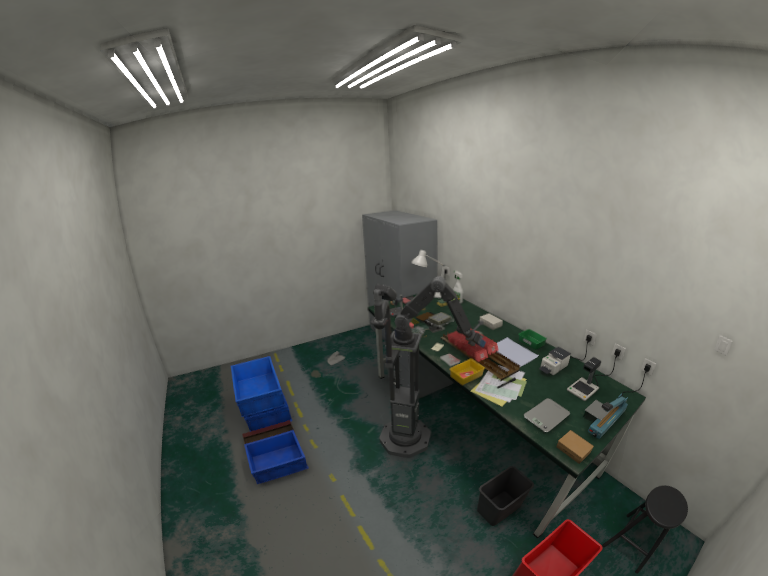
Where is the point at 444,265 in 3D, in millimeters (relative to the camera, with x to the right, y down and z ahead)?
(542, -201, 2917)

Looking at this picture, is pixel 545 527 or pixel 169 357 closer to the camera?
pixel 545 527

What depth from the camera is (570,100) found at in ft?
5.031

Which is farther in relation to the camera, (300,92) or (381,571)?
(300,92)

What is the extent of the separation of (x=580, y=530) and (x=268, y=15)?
289.4 cm

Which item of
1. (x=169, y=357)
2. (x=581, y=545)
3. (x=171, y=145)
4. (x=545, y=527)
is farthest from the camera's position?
(x=169, y=357)

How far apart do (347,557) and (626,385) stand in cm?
196.4

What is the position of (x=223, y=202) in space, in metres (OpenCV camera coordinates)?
(-1.557, -0.829, 2.870)

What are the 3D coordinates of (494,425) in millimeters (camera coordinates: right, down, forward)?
(891, 1109, 2402)

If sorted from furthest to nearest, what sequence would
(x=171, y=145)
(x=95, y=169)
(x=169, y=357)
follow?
(x=169, y=357) → (x=171, y=145) → (x=95, y=169)

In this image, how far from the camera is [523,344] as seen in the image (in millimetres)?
2134

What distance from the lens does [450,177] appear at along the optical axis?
2733 millimetres

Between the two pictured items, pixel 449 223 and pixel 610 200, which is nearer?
pixel 610 200

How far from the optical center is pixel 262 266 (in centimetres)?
326.6

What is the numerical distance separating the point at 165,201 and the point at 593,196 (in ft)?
11.310

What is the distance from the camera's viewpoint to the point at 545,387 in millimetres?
1690

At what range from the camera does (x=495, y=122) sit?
6.938ft

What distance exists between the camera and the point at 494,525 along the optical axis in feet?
5.141

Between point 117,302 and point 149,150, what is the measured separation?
1425 mm

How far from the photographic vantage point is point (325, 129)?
3.109m

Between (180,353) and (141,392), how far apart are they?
3.240ft

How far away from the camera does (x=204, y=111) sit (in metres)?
2.481

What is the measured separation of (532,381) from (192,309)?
314.3 cm
